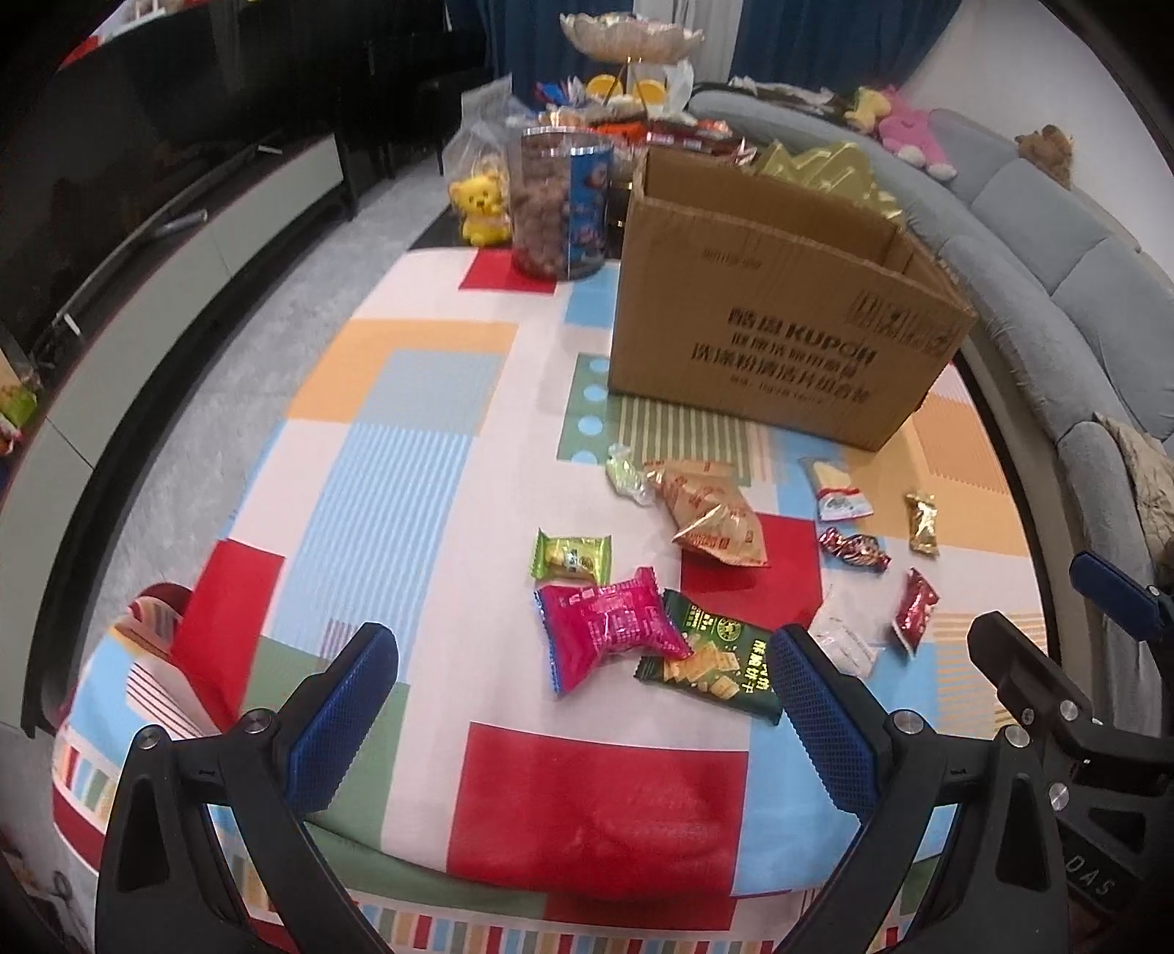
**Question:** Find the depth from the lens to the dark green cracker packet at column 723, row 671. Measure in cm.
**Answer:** 22.0

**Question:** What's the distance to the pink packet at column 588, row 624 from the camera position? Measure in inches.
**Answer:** 8.4

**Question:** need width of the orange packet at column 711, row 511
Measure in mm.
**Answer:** 42

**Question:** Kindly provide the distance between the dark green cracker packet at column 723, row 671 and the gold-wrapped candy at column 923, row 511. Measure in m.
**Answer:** 0.213

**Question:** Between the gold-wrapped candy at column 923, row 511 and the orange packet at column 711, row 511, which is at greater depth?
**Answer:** gold-wrapped candy

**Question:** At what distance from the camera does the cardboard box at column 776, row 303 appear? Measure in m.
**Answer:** 0.228

